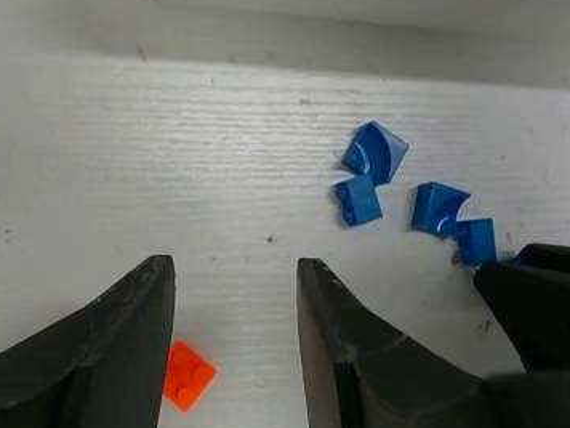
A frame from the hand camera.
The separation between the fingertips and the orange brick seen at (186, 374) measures 0.060 m.
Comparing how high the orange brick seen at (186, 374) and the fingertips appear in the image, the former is lower.
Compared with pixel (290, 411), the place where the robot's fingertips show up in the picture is higher.
